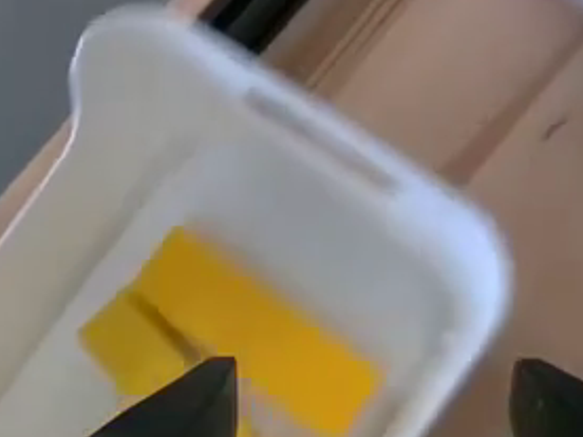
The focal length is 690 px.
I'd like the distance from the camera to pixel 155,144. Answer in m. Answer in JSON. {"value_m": 0.248}
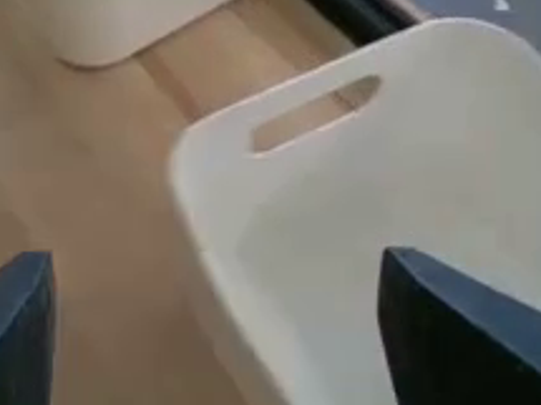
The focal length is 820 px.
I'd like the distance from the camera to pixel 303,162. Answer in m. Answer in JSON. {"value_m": 0.316}
